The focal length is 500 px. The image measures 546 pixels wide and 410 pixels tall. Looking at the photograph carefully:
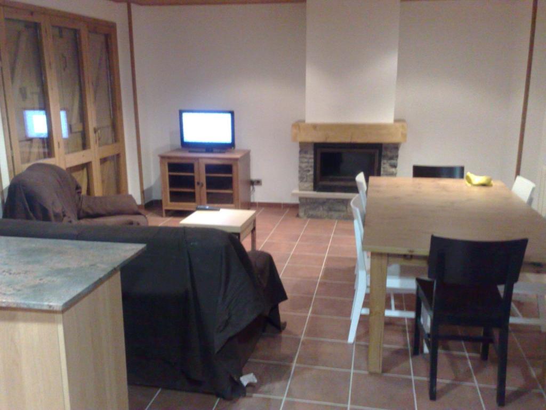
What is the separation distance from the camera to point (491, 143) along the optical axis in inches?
223

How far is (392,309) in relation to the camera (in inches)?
128

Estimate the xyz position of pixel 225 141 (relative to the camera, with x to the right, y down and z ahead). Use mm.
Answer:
(-564, -746, 5910)

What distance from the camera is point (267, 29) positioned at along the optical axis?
580 centimetres

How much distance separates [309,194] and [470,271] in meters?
3.53

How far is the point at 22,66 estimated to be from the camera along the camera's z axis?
163 inches

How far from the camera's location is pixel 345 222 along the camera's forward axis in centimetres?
567

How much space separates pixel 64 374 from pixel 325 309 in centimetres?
220

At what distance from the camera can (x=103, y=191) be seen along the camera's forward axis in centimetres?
560

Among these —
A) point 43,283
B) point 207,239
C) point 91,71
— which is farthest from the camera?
point 91,71

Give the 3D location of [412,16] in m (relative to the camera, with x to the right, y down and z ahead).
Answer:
(1.53, -2.06, 5.47)

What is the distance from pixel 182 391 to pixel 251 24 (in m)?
4.49

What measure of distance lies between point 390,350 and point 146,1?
461cm

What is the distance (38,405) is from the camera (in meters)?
1.55

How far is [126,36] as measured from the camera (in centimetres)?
577

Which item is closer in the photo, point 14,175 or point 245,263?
point 245,263

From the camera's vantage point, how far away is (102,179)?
5.53m

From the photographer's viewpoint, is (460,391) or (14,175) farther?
(14,175)

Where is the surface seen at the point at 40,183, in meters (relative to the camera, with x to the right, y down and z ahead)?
(-1.74, -0.16, 3.75)

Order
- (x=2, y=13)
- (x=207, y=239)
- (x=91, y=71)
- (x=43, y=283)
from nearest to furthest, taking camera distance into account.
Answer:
(x=43, y=283)
(x=207, y=239)
(x=2, y=13)
(x=91, y=71)

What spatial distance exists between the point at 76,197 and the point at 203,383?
8.01 feet

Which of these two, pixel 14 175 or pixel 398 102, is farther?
pixel 398 102

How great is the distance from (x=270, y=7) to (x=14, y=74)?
292 cm
